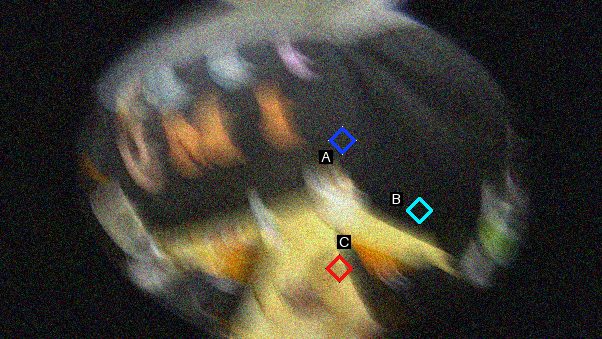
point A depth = 92.1 cm
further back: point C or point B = point B
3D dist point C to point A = 81.3 cm
